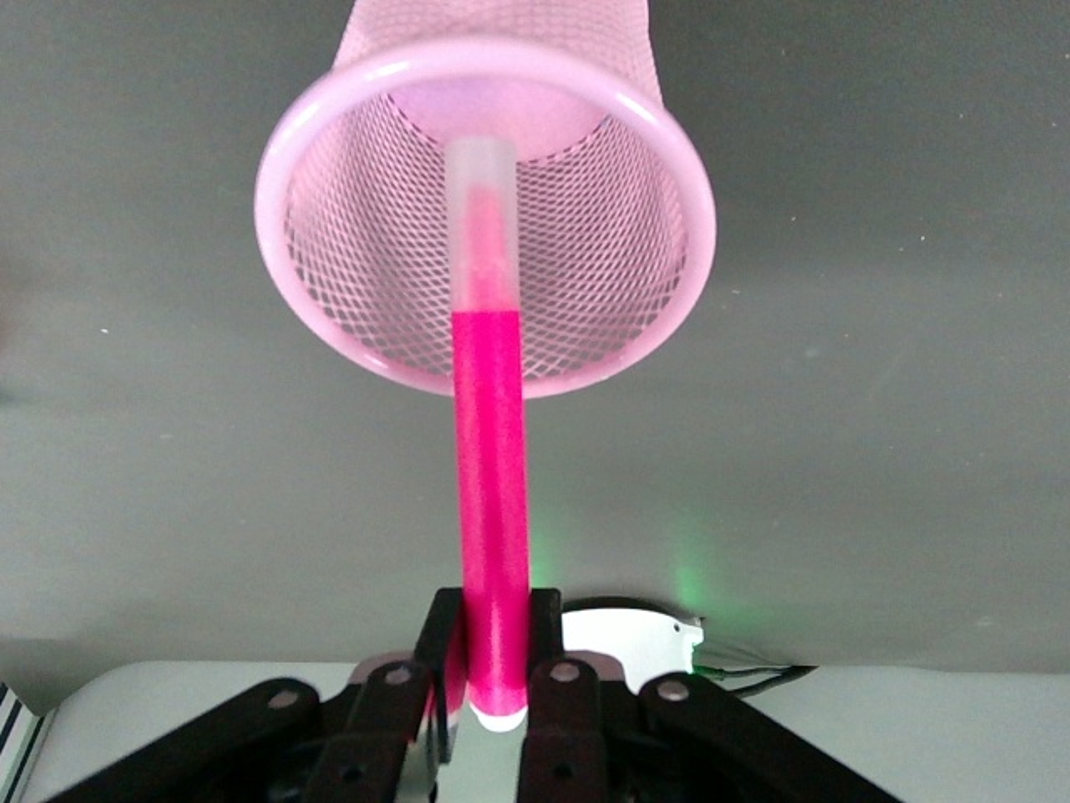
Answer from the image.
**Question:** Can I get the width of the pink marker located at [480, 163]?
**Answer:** 1.4 cm.

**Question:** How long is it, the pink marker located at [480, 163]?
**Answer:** 13.0 cm.

